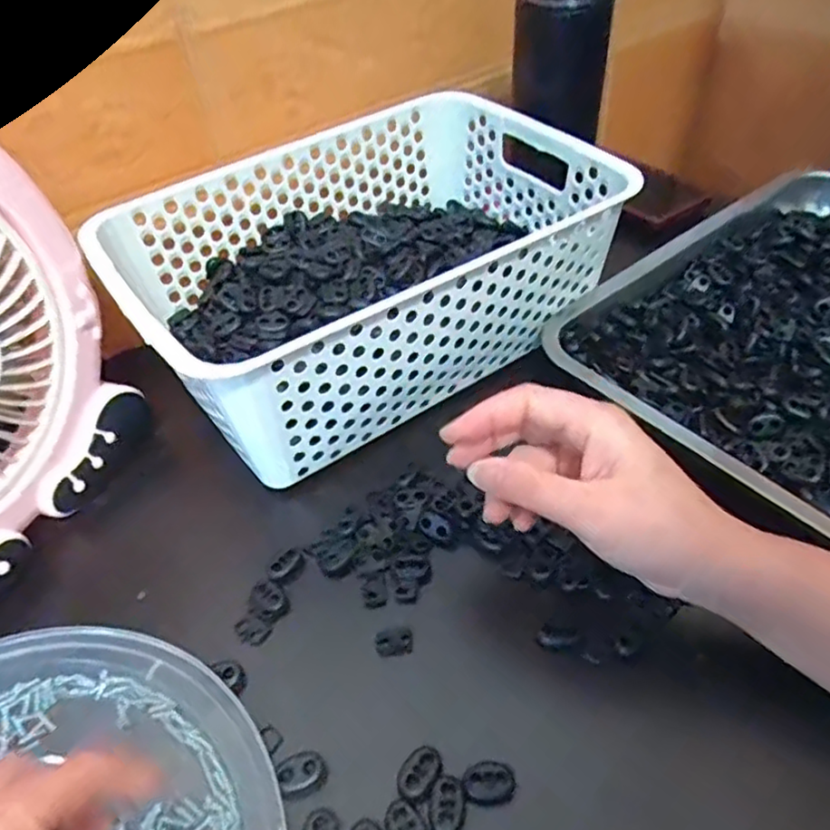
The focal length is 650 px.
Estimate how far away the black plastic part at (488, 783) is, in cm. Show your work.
Opposite edges: (461, 782), (516, 782)
Actual size ~ 2.4 cm
Size in pixels = 516 - 461 = 55 px
Depth = focal length * actual size / size in pixels = 650 * 2.4 / 55 = 28.4 cm
